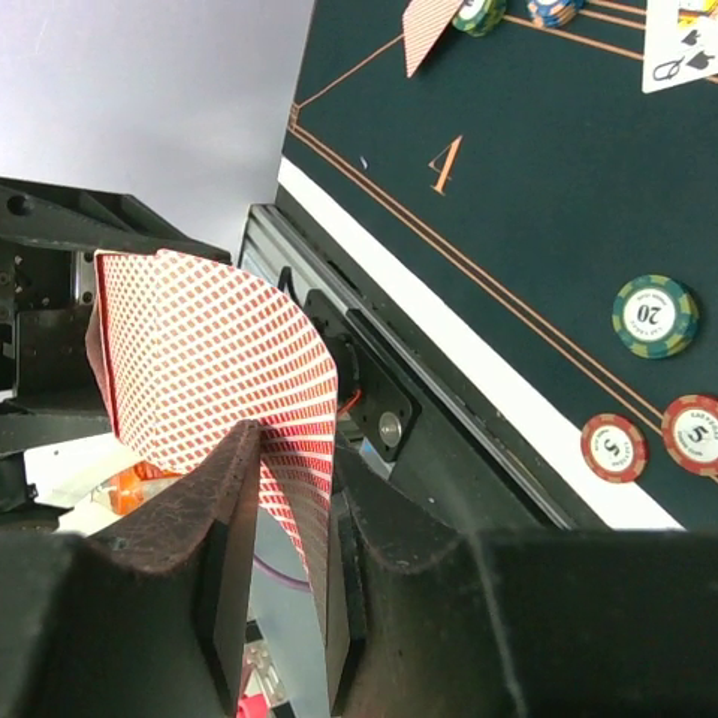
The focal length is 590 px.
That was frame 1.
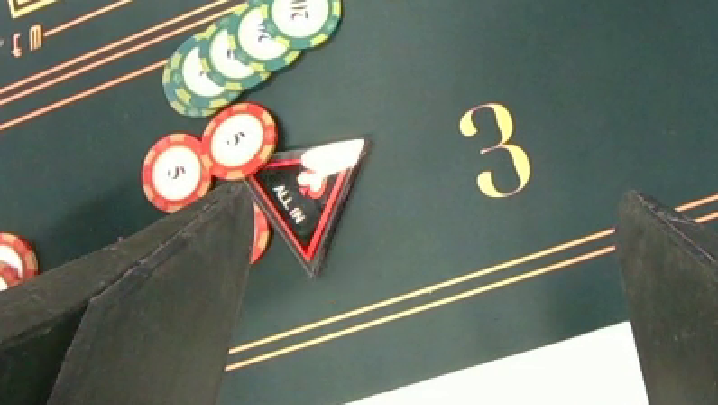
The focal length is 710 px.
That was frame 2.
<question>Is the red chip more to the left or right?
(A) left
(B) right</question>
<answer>(A) left</answer>
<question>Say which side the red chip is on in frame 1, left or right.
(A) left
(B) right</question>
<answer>(B) right</answer>
